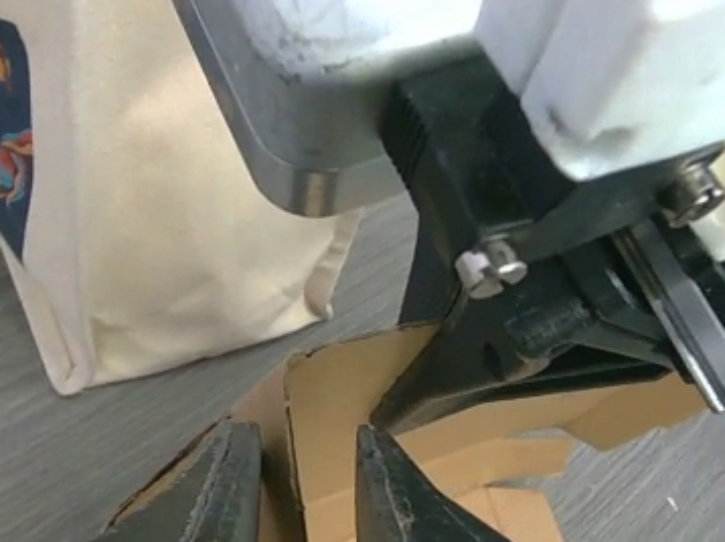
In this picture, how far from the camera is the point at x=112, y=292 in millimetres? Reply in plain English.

Somewhere near 329 mm.

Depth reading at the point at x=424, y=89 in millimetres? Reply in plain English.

Roughly 63 mm from the viewpoint.

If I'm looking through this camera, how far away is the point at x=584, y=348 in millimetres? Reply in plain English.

I'd estimate 174 mm.

